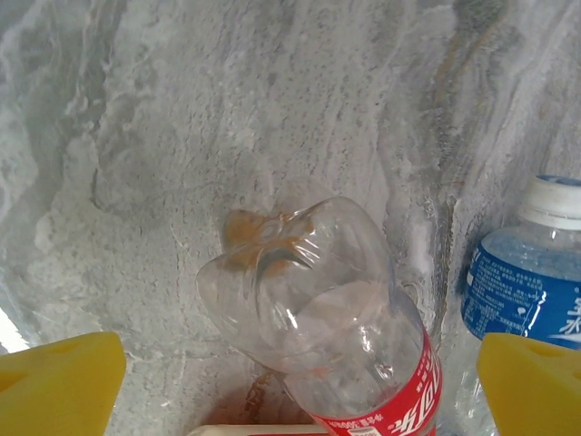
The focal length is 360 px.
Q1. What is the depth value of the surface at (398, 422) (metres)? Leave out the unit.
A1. 0.128

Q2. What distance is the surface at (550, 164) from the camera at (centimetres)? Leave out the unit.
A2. 22.4

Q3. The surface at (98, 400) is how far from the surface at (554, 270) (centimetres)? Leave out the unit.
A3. 19.2

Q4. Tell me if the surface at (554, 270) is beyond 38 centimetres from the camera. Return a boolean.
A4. False

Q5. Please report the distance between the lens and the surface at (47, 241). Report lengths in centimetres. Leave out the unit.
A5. 11.4

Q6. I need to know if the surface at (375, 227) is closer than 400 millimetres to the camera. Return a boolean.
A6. True

